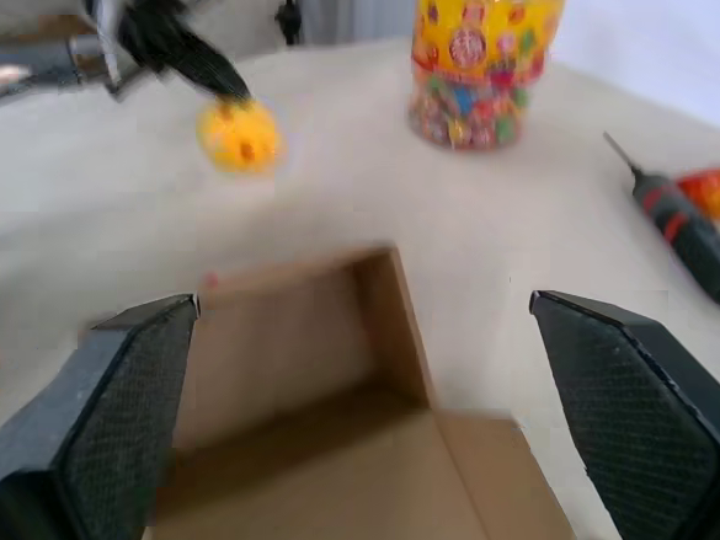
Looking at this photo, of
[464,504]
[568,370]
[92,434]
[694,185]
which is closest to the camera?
[92,434]

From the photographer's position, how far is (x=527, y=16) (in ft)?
1.439

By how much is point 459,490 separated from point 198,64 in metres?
0.303

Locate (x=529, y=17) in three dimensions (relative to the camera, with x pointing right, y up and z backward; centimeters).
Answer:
(15.4, 22.9, -44.1)

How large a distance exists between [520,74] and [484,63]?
4.0 centimetres

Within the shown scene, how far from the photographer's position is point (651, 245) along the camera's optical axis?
420 mm

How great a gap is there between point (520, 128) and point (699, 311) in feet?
0.882

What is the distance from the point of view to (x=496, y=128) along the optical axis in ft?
1.673

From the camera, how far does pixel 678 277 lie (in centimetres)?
38.9

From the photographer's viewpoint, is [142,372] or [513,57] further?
[513,57]

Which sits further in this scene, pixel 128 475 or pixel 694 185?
pixel 694 185

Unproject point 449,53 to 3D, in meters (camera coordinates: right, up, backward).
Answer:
(0.086, 0.209, -0.468)

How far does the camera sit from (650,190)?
447 mm

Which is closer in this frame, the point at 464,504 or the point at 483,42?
the point at 464,504

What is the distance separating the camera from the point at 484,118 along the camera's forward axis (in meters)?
0.499

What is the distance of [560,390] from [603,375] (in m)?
0.017

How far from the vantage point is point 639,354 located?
2.71 inches

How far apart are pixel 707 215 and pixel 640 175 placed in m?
0.095

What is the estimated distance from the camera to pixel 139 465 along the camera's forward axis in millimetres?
72

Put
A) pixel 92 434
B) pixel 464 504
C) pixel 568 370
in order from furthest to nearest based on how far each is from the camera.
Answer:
pixel 464 504 > pixel 568 370 > pixel 92 434

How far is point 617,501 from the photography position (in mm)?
74

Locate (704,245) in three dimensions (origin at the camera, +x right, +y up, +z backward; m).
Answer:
(0.267, 0.019, -0.380)

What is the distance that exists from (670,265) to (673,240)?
22 mm
